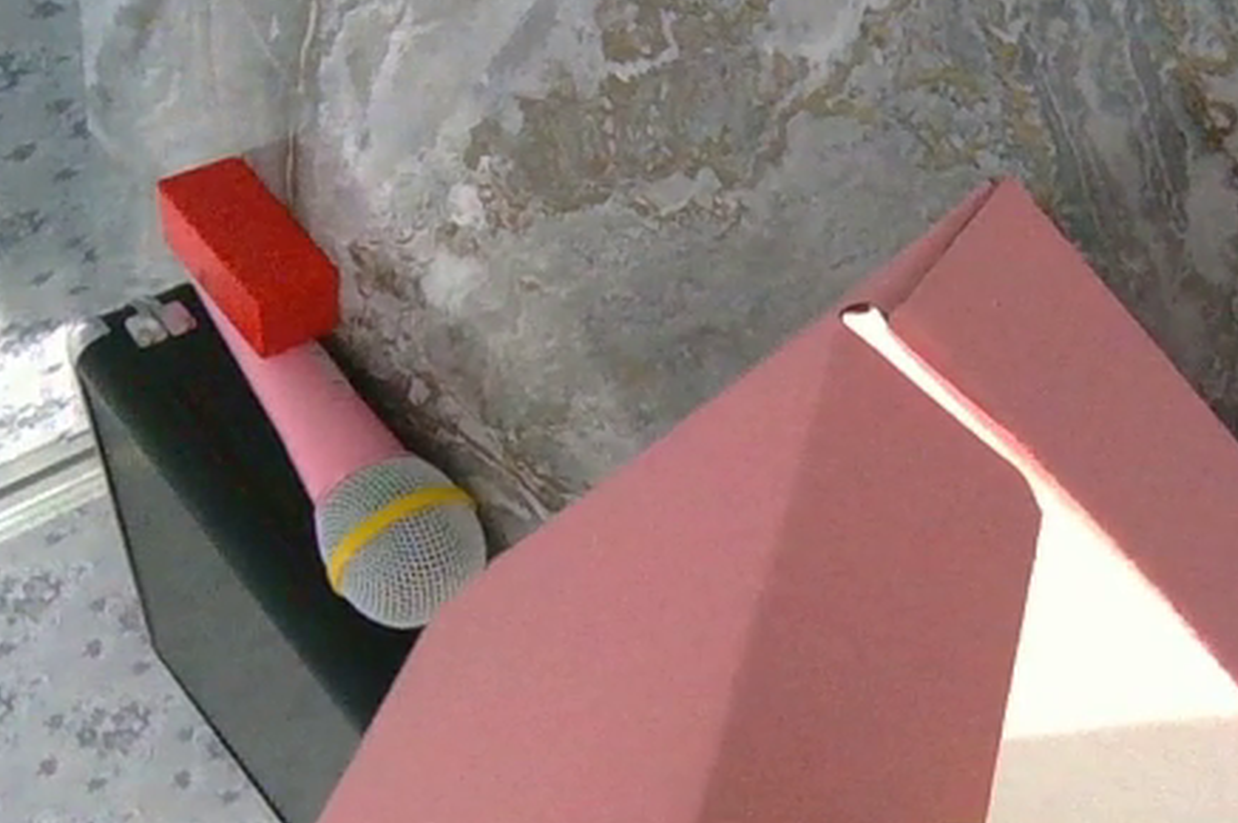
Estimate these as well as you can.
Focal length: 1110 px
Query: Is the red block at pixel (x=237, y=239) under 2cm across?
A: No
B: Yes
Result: A
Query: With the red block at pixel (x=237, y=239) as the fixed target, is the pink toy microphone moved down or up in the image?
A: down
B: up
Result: B
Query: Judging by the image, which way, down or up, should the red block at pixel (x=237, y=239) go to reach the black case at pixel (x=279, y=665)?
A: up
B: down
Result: B
